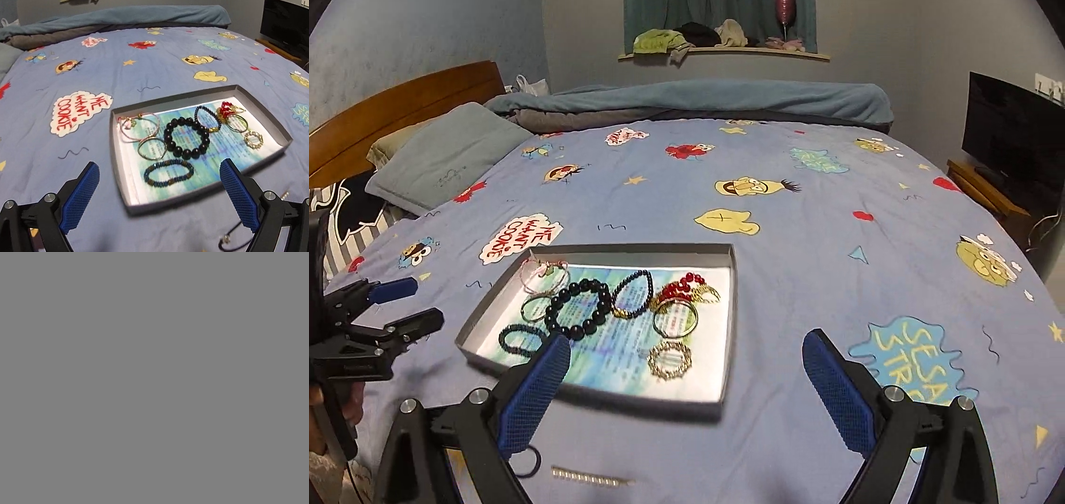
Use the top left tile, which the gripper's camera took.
How far does the camera sit from the shallow grey tray @ (117, 155)? No need to be exact.
25 cm.
How far does the camera sit from point (134, 27)? No need to be exact.
95 cm.
How far does the camera sit from point (186, 16)? No need to be exact.
96 cm.
